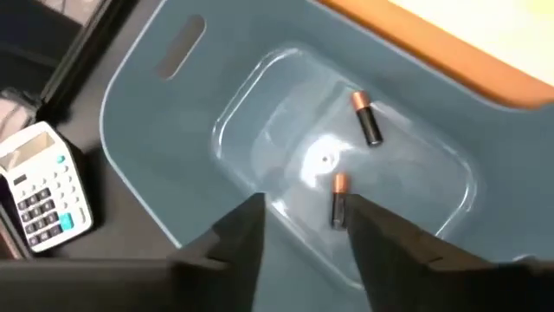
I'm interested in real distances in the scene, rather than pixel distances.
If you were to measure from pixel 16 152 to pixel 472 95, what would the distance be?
1.707 ft

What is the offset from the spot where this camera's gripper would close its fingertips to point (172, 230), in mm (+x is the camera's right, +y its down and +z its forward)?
(-85, 31, 85)

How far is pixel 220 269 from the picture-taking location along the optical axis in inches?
2.16

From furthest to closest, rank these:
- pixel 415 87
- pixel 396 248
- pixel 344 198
pixel 344 198 → pixel 415 87 → pixel 396 248

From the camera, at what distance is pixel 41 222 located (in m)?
0.379

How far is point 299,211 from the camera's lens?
26.6cm

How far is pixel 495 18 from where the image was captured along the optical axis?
0.125 m

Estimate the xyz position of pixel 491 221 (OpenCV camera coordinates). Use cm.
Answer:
(15.2, 4.5, 19.9)

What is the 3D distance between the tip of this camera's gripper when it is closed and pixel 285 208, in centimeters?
16.4

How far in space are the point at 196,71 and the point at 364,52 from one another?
0.470 feet

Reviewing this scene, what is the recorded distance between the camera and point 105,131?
211 mm

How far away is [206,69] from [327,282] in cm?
21.9

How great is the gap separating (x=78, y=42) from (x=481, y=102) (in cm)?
48.0

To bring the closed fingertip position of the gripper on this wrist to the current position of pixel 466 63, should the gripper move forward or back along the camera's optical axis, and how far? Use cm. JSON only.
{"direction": "forward", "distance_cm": 3.9}

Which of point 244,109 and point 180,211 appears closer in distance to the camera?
point 180,211

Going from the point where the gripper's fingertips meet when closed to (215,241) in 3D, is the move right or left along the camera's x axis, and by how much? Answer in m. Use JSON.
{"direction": "left", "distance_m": 0.026}

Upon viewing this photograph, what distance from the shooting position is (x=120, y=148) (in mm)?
218

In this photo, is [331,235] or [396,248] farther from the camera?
[331,235]

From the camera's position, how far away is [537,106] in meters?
0.138

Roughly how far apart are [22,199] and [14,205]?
29mm

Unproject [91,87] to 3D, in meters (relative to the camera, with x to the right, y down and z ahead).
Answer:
(-0.268, -0.102, 0.395)

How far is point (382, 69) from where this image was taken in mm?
211

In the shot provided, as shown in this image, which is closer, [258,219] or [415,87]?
[258,219]

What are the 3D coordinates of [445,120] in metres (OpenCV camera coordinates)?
(0.124, -0.028, 0.208)

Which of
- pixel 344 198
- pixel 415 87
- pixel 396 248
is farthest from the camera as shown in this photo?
pixel 344 198

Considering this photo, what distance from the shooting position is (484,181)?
0.695ft

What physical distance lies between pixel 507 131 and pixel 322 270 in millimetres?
175
